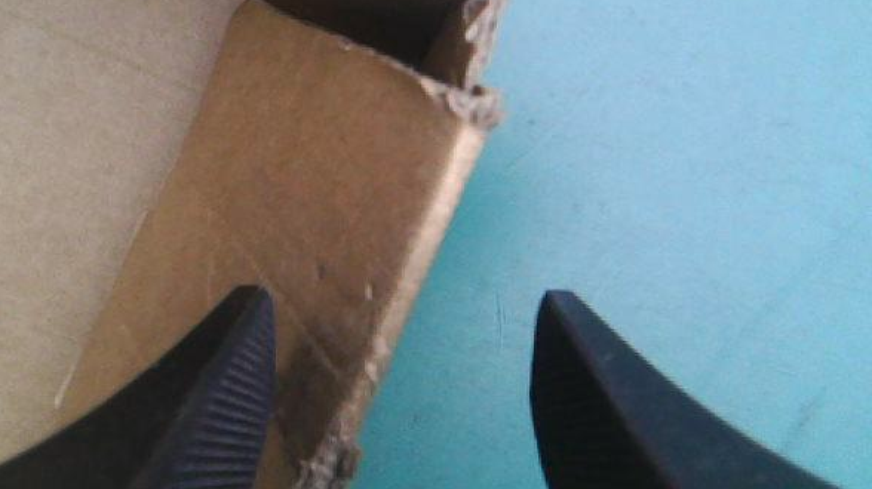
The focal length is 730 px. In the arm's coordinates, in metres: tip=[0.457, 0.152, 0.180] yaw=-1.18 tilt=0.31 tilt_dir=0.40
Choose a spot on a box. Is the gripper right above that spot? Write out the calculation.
Box: pixel (200, 86)
Where the gripper would land: (404, 340)
Gap right in the image ≈ -0.057 m
Gap up in the image ≈ 0.044 m
Image right, in the arm's axes = (cos(yaw), sin(yaw)) = (cos(-1.18), sin(-1.18)) = (0.381, -0.925)
Image up, in the arm's axes = (-sin(yaw), cos(yaw)) = (0.925, 0.381)
Move = gap right × image right + gap up × image up = -0.057 × (0.381, -0.925) + 0.044 × (0.925, 0.381) = (0.019, 0.069) m
New position = tip + move = (0.457, 0.152) + (0.019, 0.069) = (0.476, 0.221) m
Distance to move = √(0.019² + 0.069²) = 0.072 m
Lined up (within 0.02 m)? 0.072 ≥ 0.02, so no
